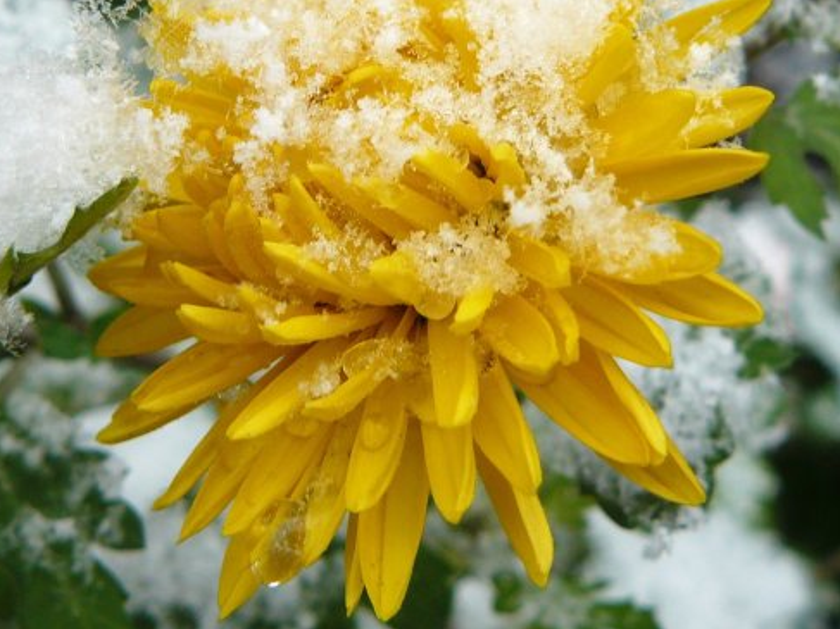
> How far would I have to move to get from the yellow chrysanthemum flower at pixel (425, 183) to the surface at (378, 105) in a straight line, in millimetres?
I'd say 6 millimetres.
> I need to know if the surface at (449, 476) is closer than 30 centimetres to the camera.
Yes.
